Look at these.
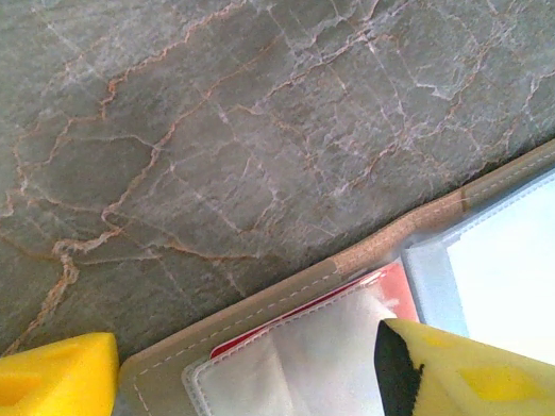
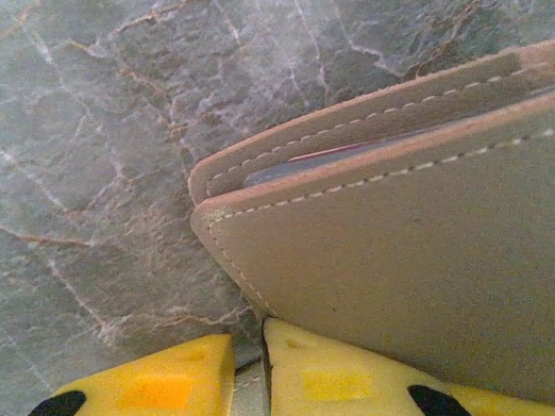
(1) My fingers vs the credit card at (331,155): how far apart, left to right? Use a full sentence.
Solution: The horizontal offset in the image from the tool tip to the credit card at (331,155) is 0.6 in to the right.
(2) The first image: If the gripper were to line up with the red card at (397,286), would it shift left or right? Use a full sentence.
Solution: To line up with the red card at (397,286), the gripper must shift right.
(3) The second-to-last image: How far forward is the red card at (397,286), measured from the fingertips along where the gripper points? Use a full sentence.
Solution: The approach depth from the fingertips to the red card at (397,286) is about 0.8 in.
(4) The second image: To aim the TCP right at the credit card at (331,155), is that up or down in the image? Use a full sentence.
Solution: Per the wrist feed, pointing the jaws at the credit card at (331,155) needs a move up.
